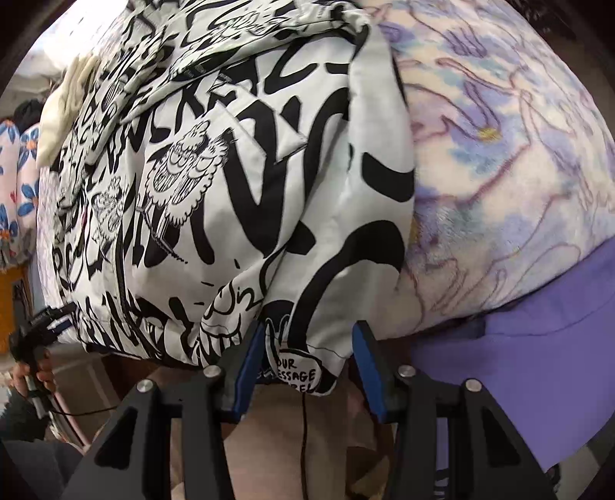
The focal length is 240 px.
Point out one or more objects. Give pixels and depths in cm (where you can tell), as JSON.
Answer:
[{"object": "plain purple sheet", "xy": [519, 365]}, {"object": "round printed speech bubble", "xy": [297, 371], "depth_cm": 13.2}, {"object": "blanket", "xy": [500, 162]}]

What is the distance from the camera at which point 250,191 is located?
114 mm

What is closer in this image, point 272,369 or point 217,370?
point 217,370

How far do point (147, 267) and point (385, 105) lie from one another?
0.18m

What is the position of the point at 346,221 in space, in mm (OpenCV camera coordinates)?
(17, -20, 106)

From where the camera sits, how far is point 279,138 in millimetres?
115

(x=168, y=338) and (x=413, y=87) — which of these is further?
(x=168, y=338)

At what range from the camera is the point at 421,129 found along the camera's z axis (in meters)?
0.10

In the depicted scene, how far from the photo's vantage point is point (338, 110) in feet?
0.35

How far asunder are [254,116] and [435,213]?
0.12 m

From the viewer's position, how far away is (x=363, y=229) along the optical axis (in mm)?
104

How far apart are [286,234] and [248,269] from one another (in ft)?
0.09

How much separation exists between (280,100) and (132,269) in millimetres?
173

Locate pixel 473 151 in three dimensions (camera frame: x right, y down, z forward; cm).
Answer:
(9.3, -6.4, 9.7)

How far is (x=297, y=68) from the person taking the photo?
12.2 cm

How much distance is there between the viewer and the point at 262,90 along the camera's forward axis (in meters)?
0.14

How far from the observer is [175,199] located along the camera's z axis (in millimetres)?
137

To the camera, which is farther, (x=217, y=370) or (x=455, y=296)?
(x=455, y=296)
